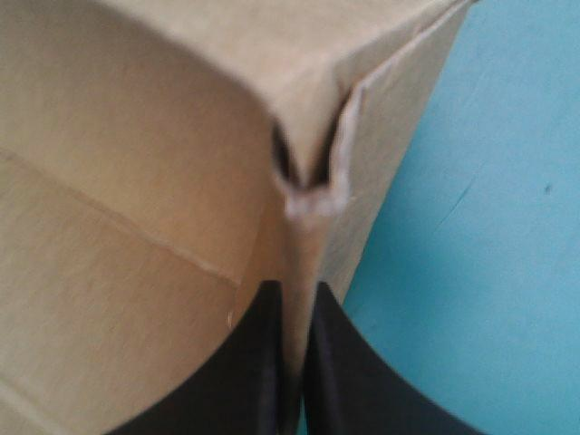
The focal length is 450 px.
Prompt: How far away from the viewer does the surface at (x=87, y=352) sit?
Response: 23.8 cm.

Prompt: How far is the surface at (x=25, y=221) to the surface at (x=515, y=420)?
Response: About 27.5 cm.

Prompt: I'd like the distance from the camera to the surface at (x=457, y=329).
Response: Roughly 22.4 cm.

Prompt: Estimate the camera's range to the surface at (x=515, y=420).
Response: Roughly 21.7 cm.

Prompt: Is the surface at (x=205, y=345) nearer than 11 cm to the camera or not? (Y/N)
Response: N

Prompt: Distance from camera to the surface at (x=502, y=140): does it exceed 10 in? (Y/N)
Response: N

